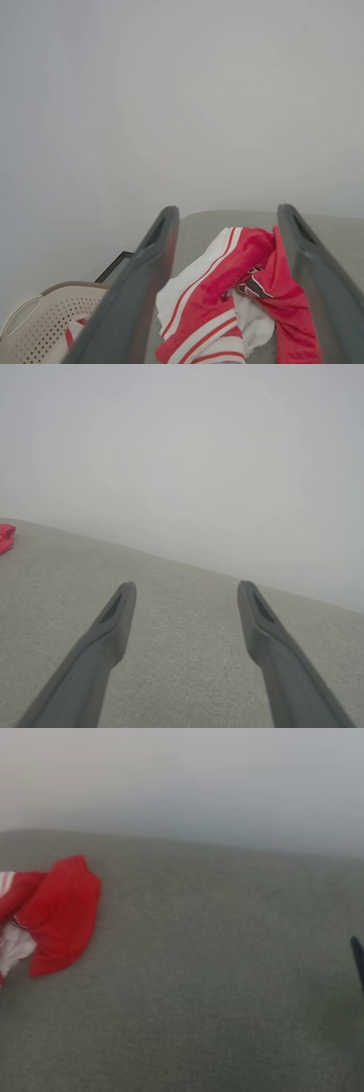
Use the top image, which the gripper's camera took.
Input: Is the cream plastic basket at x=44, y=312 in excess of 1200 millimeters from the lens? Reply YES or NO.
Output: NO
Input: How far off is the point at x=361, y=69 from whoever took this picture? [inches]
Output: 16.0 inches
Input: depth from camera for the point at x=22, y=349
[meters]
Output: 0.584 meters
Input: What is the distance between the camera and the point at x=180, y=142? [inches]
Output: 25.2 inches
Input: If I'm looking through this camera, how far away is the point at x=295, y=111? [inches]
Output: 19.4 inches
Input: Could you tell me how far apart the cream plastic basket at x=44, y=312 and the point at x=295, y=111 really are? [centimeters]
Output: 74.1 centimeters
